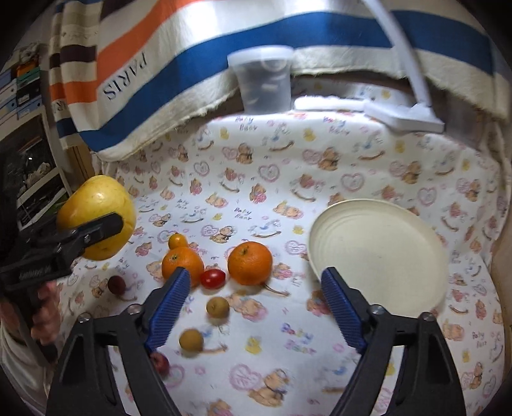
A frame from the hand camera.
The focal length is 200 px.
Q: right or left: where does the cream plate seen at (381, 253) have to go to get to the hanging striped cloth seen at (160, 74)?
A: left
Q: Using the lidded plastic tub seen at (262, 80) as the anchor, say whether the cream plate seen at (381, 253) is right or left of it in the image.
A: right
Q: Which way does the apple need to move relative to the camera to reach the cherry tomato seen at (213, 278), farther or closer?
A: farther
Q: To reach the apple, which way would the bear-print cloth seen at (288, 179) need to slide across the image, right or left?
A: left
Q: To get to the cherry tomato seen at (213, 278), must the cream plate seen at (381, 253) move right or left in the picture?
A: left
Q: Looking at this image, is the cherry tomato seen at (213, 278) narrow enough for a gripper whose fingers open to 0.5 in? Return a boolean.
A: false
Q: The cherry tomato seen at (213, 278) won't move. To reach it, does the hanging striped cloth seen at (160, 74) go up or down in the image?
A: down
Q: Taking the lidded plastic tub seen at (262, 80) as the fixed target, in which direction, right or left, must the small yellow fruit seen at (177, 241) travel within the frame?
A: right
